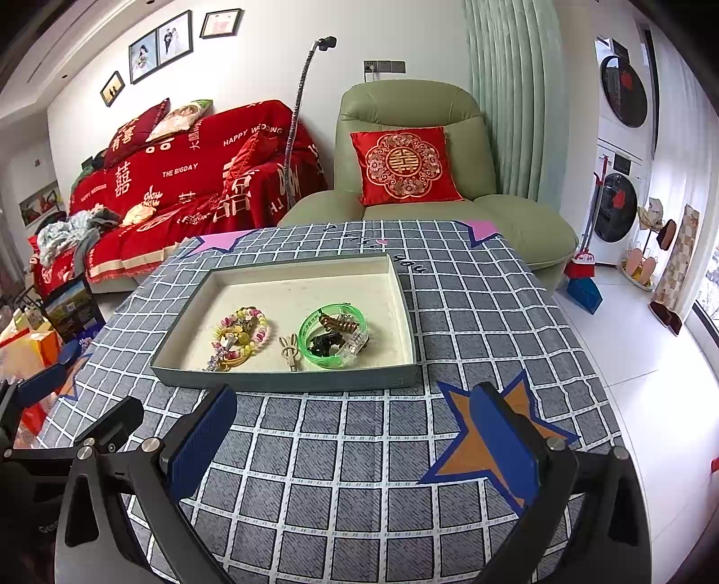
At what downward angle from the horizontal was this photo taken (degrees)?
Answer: 36
